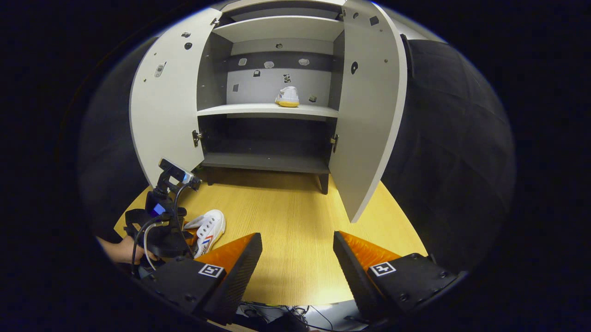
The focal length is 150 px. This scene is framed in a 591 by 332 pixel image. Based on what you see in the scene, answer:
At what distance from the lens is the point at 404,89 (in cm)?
12.2

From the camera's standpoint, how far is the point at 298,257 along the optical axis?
309 mm

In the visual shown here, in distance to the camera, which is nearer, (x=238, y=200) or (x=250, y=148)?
(x=238, y=200)

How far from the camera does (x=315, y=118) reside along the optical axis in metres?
0.671

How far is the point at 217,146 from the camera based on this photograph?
0.579 metres

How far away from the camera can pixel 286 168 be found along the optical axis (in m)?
0.469

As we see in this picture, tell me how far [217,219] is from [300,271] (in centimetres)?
26.1

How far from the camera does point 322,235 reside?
376 millimetres

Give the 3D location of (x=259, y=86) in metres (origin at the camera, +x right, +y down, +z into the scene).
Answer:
(-0.169, -0.435, 0.560)

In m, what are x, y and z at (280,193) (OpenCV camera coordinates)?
(-0.059, 0.100, 0.530)

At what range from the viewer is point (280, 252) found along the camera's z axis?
318 millimetres

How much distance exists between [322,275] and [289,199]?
0.311 meters

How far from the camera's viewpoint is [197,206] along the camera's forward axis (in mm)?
414

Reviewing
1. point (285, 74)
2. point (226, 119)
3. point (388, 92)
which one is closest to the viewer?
point (388, 92)

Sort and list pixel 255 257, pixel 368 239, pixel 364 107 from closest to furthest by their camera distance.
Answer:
pixel 255 257 < pixel 364 107 < pixel 368 239

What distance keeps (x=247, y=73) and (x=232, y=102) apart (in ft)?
0.607

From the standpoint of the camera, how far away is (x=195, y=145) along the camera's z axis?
1.333 feet

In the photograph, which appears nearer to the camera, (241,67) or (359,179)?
(359,179)

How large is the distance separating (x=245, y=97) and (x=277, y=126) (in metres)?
0.231

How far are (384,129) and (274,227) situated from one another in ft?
1.258

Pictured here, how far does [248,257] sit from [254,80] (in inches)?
28.47

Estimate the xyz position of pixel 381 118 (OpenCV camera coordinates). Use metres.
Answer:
(0.127, -0.087, 0.180)
